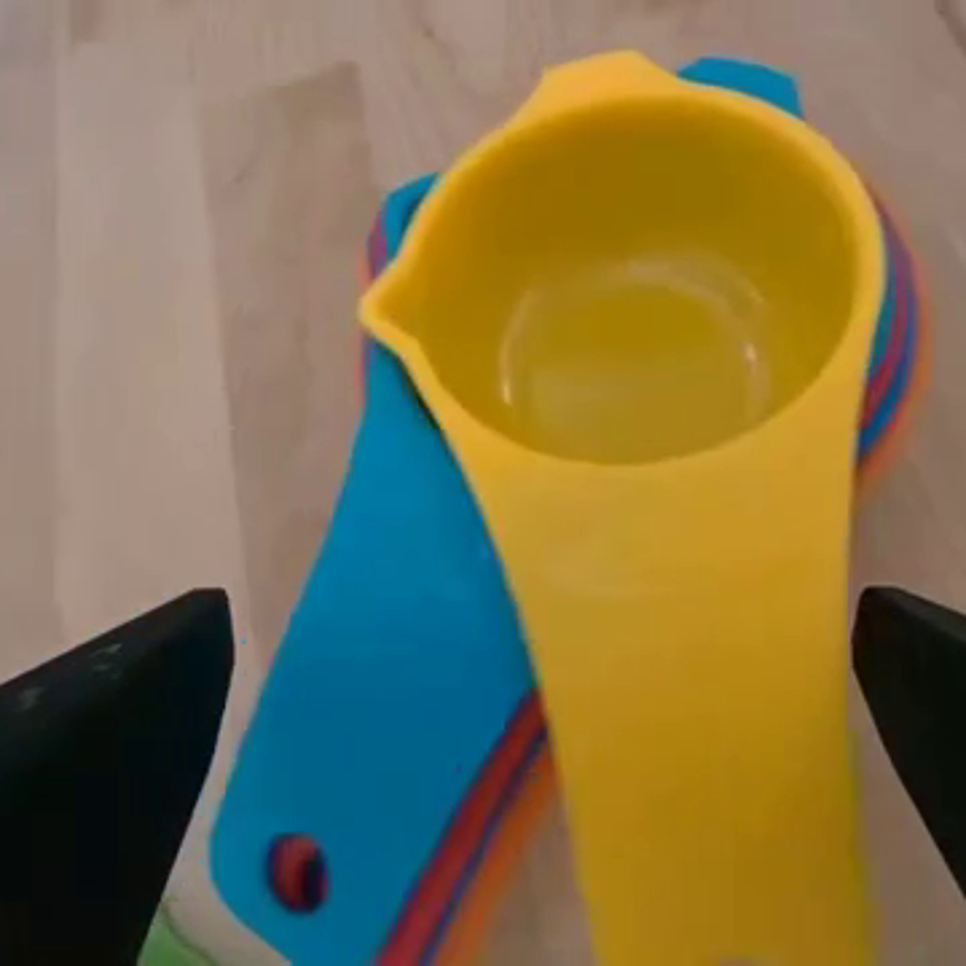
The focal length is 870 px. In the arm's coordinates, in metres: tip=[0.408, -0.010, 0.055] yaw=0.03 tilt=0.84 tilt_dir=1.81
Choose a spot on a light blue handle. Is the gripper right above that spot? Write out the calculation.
Light blue handle: pixel (368, 669)
Where the gripper would land: (548, 642)
Error right in the image ≈ -0.024 m
Error up in the image ≈ -0.001 m
Image right, in the arm's axes = (cos(yaw), sin(yaw)) = (cos(0.03), sin(0.03)) = (1.000, 0.030)
Image up, in the arm's axes = (-sin(yaw), cos(yaw)) = (-0.030, 1.000)
Move = error right × image right + error up × image up = -0.024 × (1.000, 0.030) + (-0.001) × (-0.030, 1.000) = (-0.024, -0.002) m
Target = tip + move = (0.408, -0.010) + (-0.024, -0.002) = (0.384, -0.012) m
Length of the move = √((-0.024)² + (-0.002)²) = 0.024 m
Lined up (within 0.02 m)? 0.024 ≥ 0.02, so no
